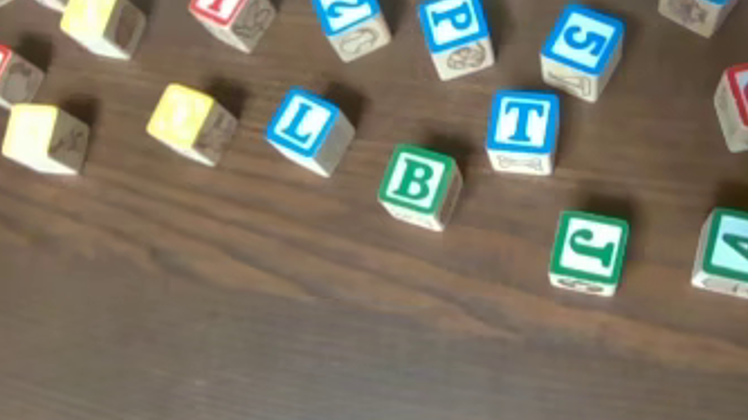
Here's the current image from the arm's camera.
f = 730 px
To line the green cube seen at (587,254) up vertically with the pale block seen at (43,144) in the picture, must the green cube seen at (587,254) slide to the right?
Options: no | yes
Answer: no
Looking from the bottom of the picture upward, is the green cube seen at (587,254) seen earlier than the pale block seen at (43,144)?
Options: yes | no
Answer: yes
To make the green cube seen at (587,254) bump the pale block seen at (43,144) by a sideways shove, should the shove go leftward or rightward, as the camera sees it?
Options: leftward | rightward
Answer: leftward
